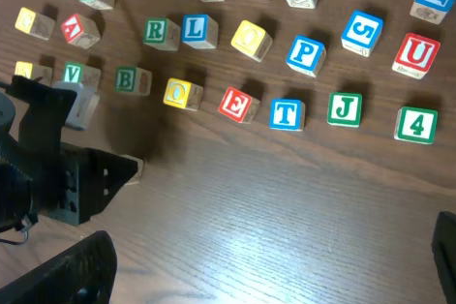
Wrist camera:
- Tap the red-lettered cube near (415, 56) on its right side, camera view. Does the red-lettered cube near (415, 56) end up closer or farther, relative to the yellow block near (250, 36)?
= closer
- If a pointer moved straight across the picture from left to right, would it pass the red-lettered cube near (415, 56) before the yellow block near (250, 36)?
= no
